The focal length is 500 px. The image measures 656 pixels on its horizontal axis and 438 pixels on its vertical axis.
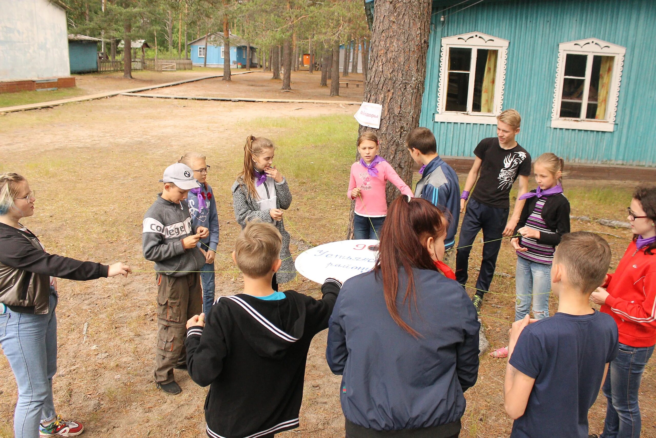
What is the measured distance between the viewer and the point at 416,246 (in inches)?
69.4

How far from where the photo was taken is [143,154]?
11.7 meters

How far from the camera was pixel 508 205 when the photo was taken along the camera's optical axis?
15.1 feet

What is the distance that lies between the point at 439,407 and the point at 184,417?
215 cm

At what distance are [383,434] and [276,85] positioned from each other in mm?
36754

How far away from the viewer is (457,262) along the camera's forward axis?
188 inches

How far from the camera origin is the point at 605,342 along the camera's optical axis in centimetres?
194

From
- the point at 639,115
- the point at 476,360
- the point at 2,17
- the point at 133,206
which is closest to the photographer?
the point at 476,360

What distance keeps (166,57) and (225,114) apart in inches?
1947

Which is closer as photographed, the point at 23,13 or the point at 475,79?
the point at 475,79

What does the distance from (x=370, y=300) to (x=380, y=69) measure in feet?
11.7

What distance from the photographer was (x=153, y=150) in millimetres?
12148

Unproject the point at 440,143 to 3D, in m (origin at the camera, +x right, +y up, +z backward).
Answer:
(2.33, 1.56, -10.45)

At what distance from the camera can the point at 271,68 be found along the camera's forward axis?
197 feet

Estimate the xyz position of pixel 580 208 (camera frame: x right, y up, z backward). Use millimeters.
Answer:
(4116, 176, -8203)

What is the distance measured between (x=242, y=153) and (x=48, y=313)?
381 inches

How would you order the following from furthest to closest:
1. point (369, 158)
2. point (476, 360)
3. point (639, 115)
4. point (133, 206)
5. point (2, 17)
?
point (2, 17), point (639, 115), point (133, 206), point (369, 158), point (476, 360)

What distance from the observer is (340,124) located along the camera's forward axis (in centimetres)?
1775

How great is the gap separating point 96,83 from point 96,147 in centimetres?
2109

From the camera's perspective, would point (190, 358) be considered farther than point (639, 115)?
No

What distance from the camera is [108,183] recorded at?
29.6 ft

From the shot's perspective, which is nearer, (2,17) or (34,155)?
(34,155)

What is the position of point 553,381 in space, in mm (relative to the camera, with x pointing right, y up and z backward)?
(848, -612, -1891)
